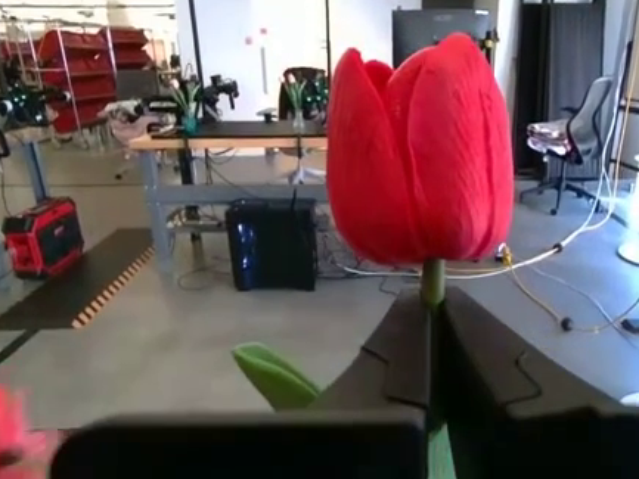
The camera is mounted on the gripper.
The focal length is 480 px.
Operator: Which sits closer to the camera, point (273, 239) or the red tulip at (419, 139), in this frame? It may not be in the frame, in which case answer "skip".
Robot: The red tulip at (419, 139).
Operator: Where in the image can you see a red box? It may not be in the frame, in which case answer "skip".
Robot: (45, 235)
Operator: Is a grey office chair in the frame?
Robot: Yep.
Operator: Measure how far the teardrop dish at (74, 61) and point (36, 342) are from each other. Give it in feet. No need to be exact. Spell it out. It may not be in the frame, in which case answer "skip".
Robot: skip
